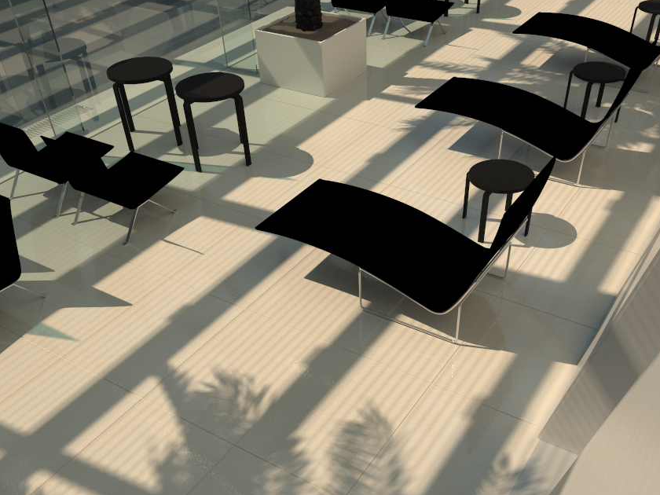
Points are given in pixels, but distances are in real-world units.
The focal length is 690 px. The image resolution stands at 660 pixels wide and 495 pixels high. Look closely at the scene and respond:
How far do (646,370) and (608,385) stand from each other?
2744 millimetres

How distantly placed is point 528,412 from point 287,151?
429 centimetres

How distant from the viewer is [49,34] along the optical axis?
6956 millimetres

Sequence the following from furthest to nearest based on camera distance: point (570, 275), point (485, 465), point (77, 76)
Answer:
1. point (77, 76)
2. point (570, 275)
3. point (485, 465)

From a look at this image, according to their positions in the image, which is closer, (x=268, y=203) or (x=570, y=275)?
(x=570, y=275)

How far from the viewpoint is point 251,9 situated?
993cm

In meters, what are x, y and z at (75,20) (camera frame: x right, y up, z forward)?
(-2.63, 2.32, 7.69)

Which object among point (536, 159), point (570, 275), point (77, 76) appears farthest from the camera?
point (77, 76)

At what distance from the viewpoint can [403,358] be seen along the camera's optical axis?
486 cm

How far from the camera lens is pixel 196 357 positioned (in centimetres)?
497

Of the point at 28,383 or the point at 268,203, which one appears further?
the point at 268,203

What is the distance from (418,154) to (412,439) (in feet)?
13.0

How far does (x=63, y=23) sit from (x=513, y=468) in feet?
20.9

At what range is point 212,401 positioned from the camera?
4596 millimetres

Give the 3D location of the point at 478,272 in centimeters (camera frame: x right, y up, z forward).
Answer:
(98, -16, 452)

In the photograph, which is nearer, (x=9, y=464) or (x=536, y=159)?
(x=9, y=464)

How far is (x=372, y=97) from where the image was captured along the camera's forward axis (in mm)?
8801

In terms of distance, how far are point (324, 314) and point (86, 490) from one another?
216cm

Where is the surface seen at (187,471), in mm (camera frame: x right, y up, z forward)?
(-886, -1374, 4104)

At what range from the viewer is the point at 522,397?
4480 mm

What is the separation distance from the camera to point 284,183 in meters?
7.09

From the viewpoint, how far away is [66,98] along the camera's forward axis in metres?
7.32

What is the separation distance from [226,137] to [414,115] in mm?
2175
